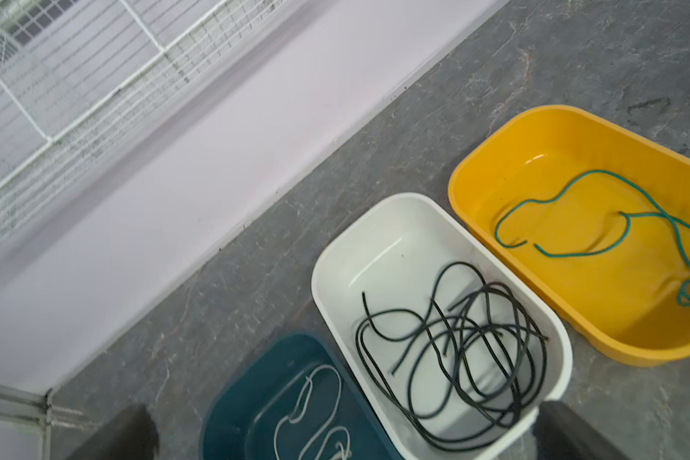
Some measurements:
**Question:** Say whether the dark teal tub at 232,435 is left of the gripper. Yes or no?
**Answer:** yes

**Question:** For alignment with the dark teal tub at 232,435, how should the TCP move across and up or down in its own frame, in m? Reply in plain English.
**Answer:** The in-plane displacement from the gripper axis to the dark teal tub at 232,435 amounts to 0.109 m to the left and 0.305 m down.

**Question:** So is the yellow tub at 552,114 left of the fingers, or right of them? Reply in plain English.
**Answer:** Aligning the TCP with the yellow tub at 552,114 requires a shift to the right.

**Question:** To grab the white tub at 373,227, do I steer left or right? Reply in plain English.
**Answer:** To grasp the white tub at 373,227, the jaws have to slide right.

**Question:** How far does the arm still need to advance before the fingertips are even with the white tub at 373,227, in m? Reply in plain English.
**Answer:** In the gripper's forward direction, the gap from the tips to the white tub at 373,227 measures 0.338 m.

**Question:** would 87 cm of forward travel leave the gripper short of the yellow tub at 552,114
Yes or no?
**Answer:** no

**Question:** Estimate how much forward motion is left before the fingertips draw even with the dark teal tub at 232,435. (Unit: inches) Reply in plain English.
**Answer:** Only counting the approach direction, the dark teal tub at 232,435 is forward of the fingertip plane by 8.3 in.

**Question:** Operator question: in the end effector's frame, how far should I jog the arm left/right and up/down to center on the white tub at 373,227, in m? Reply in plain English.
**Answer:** To line the gripper up with the white tub at 373,227 in its own frame, it should move 0.050 m to the right and 0.136 m down.

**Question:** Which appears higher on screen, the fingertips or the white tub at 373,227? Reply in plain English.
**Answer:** In the photo, the white tub at 373,227 appears higher than the fingertips.

